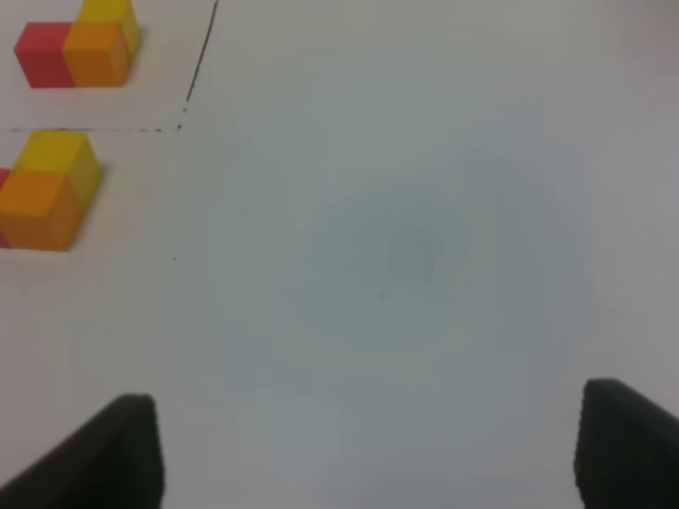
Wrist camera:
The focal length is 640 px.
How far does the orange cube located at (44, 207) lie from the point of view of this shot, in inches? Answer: About 17in
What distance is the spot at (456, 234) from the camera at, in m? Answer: About 0.46m
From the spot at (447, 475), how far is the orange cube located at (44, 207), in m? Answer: About 0.31m
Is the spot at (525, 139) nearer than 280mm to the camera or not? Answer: No
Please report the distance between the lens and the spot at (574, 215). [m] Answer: About 0.47m
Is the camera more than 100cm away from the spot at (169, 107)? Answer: No
